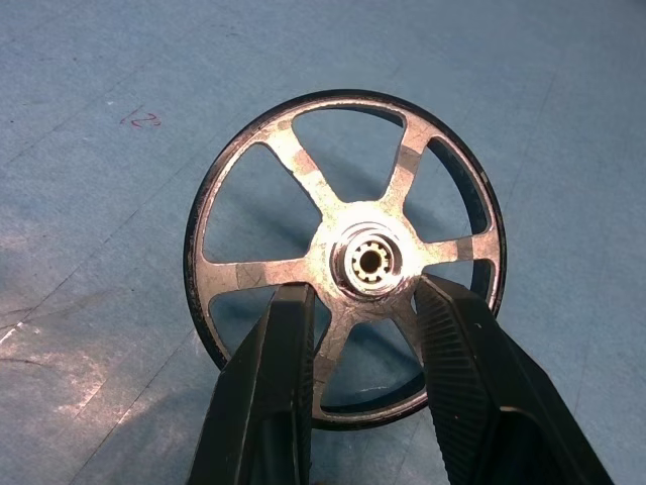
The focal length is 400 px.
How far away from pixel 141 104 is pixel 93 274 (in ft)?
0.24

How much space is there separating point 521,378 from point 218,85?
0.16 meters

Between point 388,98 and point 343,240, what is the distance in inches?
1.46

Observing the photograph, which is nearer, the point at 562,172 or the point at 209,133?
the point at 209,133

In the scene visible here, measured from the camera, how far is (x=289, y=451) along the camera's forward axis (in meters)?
0.06

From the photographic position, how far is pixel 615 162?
23.7 centimetres

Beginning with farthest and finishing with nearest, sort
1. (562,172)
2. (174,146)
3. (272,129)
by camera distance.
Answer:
1. (562,172)
2. (174,146)
3. (272,129)

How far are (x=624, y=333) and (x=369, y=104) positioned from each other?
16.6 cm

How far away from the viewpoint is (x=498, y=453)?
0.06 metres

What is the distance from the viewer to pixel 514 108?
0.23 metres

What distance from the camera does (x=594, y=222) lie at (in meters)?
0.21

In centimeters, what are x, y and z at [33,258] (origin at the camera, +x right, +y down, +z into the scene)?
(-8.7, 0.4, 12.1)

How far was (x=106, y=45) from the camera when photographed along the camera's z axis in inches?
6.45

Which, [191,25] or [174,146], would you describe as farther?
[191,25]

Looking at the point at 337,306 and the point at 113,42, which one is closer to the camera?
the point at 337,306

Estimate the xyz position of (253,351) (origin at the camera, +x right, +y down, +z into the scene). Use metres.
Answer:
(-0.012, 0.019, 0.072)

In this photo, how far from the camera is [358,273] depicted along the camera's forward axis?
0.10 meters

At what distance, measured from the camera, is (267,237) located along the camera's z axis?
147 millimetres

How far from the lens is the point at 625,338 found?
0.18m

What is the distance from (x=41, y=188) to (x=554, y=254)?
8.36 inches

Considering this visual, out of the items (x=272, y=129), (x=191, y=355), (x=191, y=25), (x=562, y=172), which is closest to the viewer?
(x=272, y=129)

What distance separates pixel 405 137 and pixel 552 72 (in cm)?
22.9

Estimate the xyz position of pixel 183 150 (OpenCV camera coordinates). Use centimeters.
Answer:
(-5.2, -3.6, 15.3)
